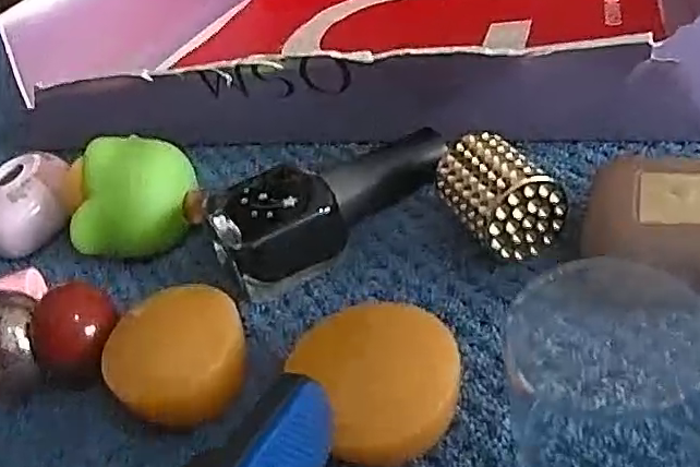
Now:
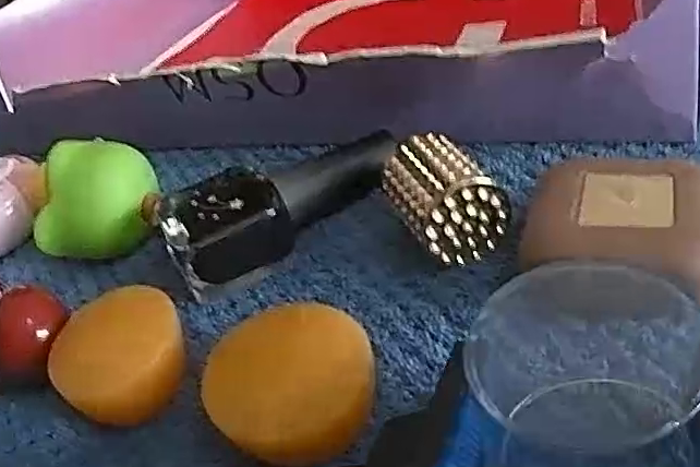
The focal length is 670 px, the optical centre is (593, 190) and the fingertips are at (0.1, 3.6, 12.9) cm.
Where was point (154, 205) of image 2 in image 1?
[199, 203]
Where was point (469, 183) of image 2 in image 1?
[530, 181]
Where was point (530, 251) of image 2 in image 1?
[591, 247]
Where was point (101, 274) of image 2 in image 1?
[141, 272]
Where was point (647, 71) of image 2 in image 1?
[690, 73]
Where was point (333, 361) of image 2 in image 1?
[422, 361]
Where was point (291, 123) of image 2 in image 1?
[320, 120]
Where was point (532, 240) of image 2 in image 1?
[593, 236]
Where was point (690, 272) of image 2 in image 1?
out of view
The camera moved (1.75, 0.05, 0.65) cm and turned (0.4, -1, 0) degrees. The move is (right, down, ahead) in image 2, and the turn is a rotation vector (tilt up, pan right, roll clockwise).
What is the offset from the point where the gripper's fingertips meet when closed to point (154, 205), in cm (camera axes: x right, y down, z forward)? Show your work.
Same point in image 1: (199, 203)
Lens distortion: too large to triangulate
Estimated depth ≈ 17.3 cm
Right of the camera ≈ -13.4 cm
Down from the camera ≈ 0.5 cm
Offset = (right, down, depth) − fingertips = (-13.4, 0.5, 17.3) − (0.1, 3.6, 12.9) = (-13.5, -3.1, 4.4) cm
Would closing now pinch that exact spot? no
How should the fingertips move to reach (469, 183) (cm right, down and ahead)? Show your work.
Same point in image 1: (530, 181)
Lens distortion: small
Corrected for the turn = (530, 181) rotated by (-0.4, 1, 0) degrees = (542, 186)
Shift in x = 542 − 469 = 73 px
Pixels from centre = 542 − 593 = -51 px
Depth = (focal length × move right − pixels from centre × move ahead) ÷ shift = (670 × 1.75 − (-51) × 0.65) ÷ 73 = (1172.5 − (-33.15)) ÷ 73 = 1205.65 ÷ 73 = 16.5 cm
Right of the camera = (x − centre x) × depth ÷ focal length = (469 − 593) × 16.5 ÷ 670 = -3.1 cm
Down from the camera = (y − centre y) × depth ÷ focal length = (183 − 190) × 16.5 ÷ 670 = -0.2 cm
Offset = (right, down, depth) − fingertips = (-3.1, -0.2, 16.5) − (0.1, 3.6, 12.9) = (-3.2, -3.8, 3.6) cm
Would closing now pinch that exact spot? no
